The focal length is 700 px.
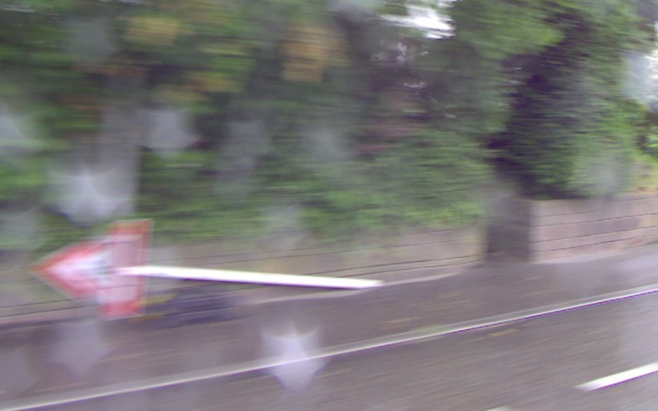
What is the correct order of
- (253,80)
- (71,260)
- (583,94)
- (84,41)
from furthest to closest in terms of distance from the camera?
(583,94) > (253,80) > (71,260) > (84,41)

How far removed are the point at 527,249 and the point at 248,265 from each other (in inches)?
171

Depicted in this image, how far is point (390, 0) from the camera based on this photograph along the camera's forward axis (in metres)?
6.14

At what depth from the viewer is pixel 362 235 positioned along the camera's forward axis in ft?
24.9

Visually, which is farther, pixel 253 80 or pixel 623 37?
pixel 623 37

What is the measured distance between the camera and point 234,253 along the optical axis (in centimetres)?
670

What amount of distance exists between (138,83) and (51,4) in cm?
119

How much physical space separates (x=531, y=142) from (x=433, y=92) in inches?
92.1

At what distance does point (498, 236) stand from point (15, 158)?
6.58 m

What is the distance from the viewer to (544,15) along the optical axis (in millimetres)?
9023

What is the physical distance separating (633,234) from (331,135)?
623 centimetres

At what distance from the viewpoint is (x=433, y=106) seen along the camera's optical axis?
25.8 feet

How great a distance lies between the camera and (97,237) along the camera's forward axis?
5.91 meters

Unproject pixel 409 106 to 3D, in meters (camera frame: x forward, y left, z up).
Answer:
(7.42, -0.85, 1.02)

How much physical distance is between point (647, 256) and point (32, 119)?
831 centimetres

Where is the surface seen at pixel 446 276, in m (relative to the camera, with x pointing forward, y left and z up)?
(8.06, -1.33, -0.77)

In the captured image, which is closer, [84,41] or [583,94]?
[84,41]

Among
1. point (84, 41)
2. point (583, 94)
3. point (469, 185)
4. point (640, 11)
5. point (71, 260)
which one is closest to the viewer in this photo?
point (84, 41)

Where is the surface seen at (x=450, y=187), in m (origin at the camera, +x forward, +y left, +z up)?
(8.22, -1.42, 0.21)

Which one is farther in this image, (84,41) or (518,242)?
(518,242)

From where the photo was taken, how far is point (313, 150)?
22.9 feet

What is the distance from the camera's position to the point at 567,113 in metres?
9.35

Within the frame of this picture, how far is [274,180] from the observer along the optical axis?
22.4 ft
